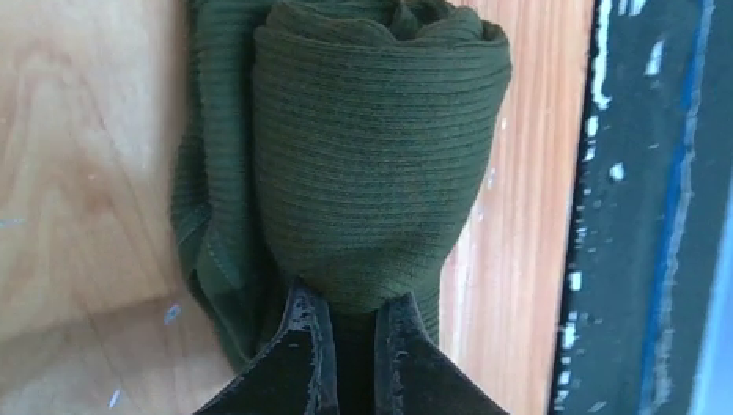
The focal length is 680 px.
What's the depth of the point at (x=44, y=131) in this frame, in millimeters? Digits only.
121
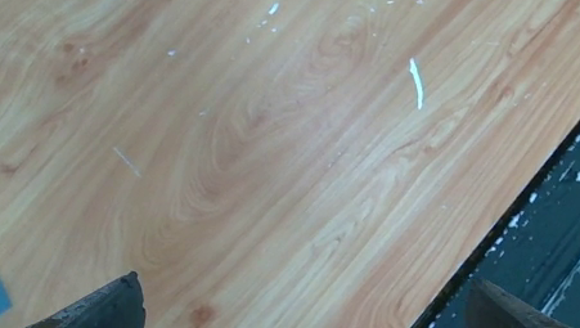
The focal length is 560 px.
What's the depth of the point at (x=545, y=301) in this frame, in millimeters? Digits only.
395
